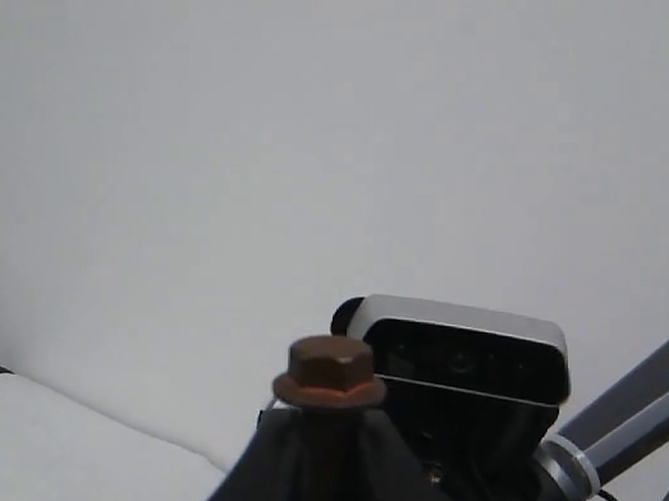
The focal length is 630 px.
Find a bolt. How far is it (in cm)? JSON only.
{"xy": [328, 369], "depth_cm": 10.5}
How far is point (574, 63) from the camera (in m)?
0.54
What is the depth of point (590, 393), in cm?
60.7
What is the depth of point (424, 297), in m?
0.63
